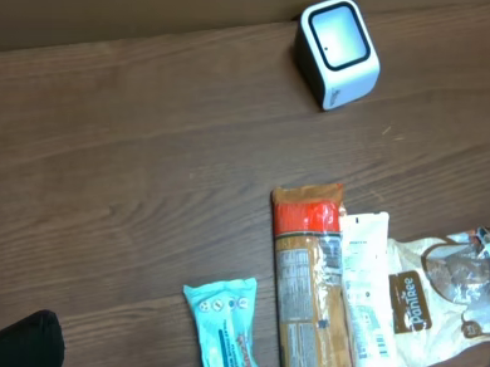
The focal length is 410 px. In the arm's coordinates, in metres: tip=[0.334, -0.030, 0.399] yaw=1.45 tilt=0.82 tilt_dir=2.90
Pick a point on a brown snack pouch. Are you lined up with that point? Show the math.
Brown snack pouch: pixel (313, 331)
Going straight down, the gripper lands at: (225, 340)
Gap right in the image ≈ 0.097 m
Gap up in the image ≈ 0.011 m
Image right, in the arm's axes = (cos(yaw), sin(yaw)) = (cos(1.45), sin(1.45)) = (0.121, 0.993)
Image up, in the arm's axes = (-sin(yaw), cos(yaw)) = (-0.993, 0.121)
Move = gap right × image right + gap up × image up = 0.097 × (0.121, 0.993) + 0.011 × (-0.993, 0.121) = (0.001, 0.098) m
New position = tip + move = (0.334, -0.030) + (0.001, 0.098) = (0.335, 0.068) m
Distance to move = √(0.001² + 0.098²) = 0.098 m
Lined up (within 0.02 m)? 0.098 ≥ 0.02, so no
